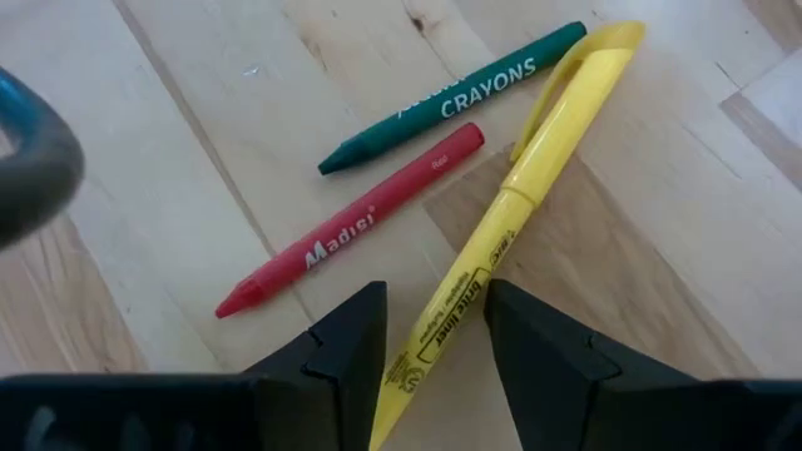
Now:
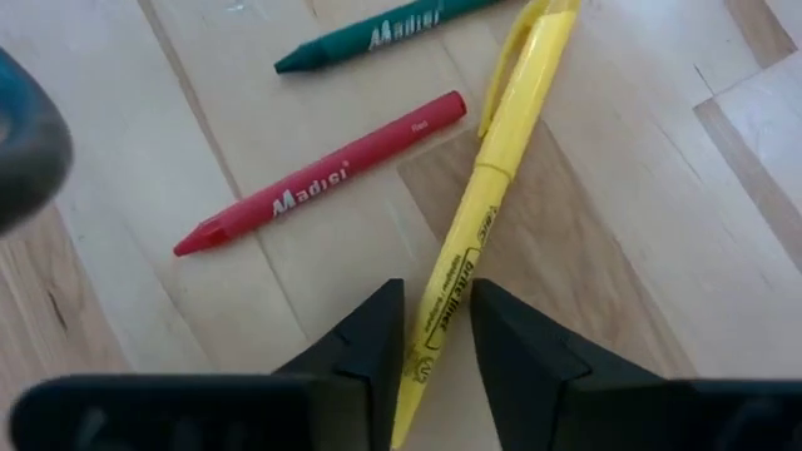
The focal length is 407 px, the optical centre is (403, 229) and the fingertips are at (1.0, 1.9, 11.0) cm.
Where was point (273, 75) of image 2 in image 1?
[318, 176]
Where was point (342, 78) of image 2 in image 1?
[383, 167]
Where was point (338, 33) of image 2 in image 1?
[376, 131]
